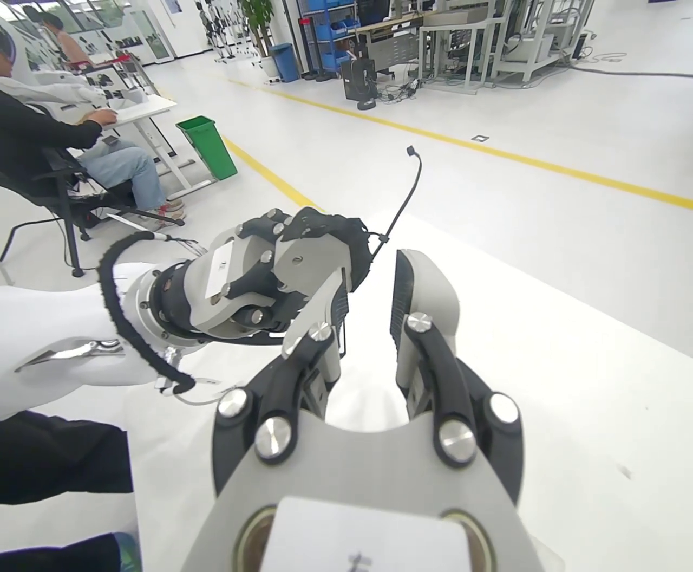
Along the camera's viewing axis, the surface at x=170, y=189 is 220.4 cm out.
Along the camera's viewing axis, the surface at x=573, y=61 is 317.5 cm out.
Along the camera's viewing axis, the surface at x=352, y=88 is 321.2 cm out.
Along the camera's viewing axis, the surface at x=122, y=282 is 19.3 cm out.
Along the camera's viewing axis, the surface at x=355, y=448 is 5.5 cm out.
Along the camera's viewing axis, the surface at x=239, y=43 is 503.6 cm out.
